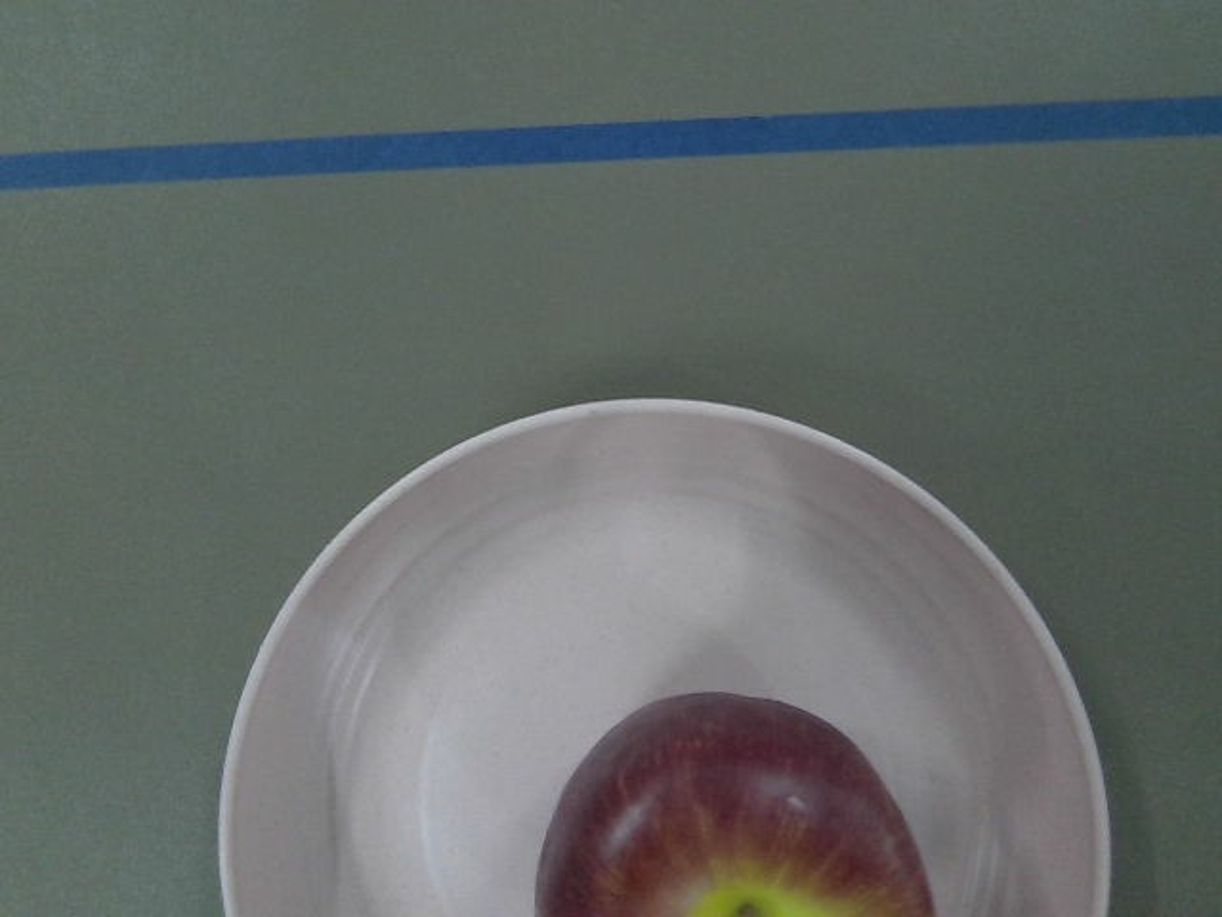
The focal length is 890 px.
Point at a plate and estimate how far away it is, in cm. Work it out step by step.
Pixel: (600, 558)
Edge pixels: (258, 658), (1060, 658)
Size in pixels = 1060 - 258 = 802 px
Real size ~ 18.2 cm
Depth = focal length * real size / size in pixels = 890 * 18.2 / 802 = 20.2 cm
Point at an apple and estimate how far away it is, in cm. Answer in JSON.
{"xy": [718, 803], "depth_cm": 15.5}
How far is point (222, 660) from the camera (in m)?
0.236
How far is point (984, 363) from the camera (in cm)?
22.5
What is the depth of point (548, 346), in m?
0.233
